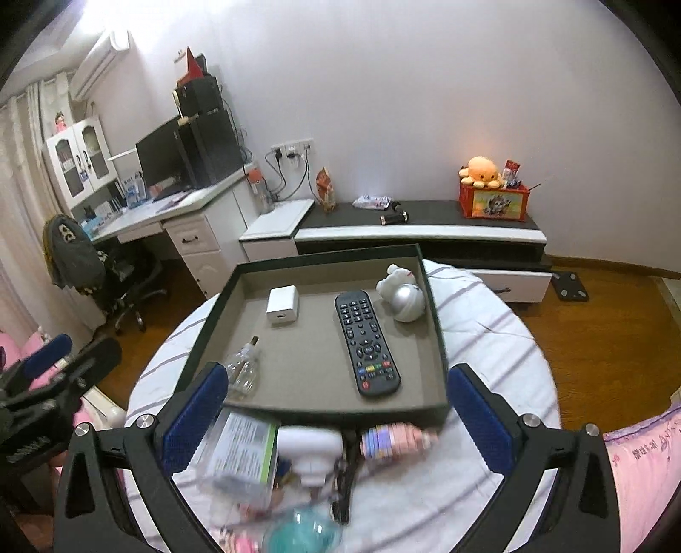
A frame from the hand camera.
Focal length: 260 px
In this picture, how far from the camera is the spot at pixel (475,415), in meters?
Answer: 0.076 meters
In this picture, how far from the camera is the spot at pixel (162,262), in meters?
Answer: 2.162 meters
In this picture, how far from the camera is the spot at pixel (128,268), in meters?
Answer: 1.431 meters
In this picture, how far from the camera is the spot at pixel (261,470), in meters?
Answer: 0.158 meters
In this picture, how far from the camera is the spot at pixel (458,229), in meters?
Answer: 1.017 meters
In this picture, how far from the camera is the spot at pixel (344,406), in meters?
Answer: 0.252 meters
